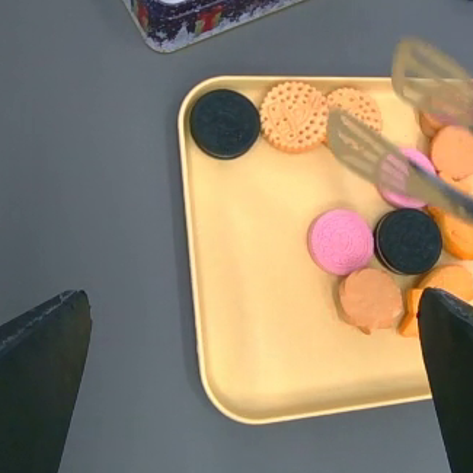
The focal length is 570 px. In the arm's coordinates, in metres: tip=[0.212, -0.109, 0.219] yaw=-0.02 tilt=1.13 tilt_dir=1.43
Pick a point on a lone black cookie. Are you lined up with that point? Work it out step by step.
Lone black cookie: pixel (224, 122)
Where the gripper would land if lowered vertically: (174, 342)
Error right in the image ≈ 0.025 m
Error up in the image ≈ 0.138 m
Image right, in the arm's axes = (cos(yaw), sin(yaw)) = (cos(-0.02), sin(-0.02)) = (1.000, -0.020)
Image up, in the arm's axes = (-sin(yaw), cos(yaw)) = (0.020, 1.000)
Move = error right × image right + error up × image up = 0.025 × (1.000, -0.020) + 0.138 × (0.020, 1.000) = (0.028, 0.138) m
Target = tip + move = (0.212, -0.109) + (0.028, 0.138) = (0.240, 0.029) m
Distance to move = √(0.028² + 0.138²) = 0.141 m
Lined up (within 0.02 m)? 0.141 ≥ 0.02, so no
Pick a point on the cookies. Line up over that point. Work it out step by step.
Cookies: pixel (341, 240)
Where the gripper would land if lowered vertically: (174, 342)
Error right in the image ≈ 0.106 m
Error up in the image ≈ 0.067 m
Image right, in the arm's axes = (cos(yaw), sin(yaw)) = (cos(-0.02), sin(-0.02)) = (1.000, -0.020)
Image up, in the arm's axes = (-sin(yaw), cos(yaw)) = (0.020, 1.000)
Move = error right × image right + error up × image up = 0.106 × (1.000, -0.020) + 0.067 × (0.020, 1.000) = (0.107, 0.065) m
Target = tip + move = (0.212, -0.109) + (0.107, 0.065) = (0.319, -0.044) m
Distance to move = √(0.107² + 0.065²) = 0.125 m
Lined up before moving (within 0.02 m)? 0.125 ≥ 0.02, so no
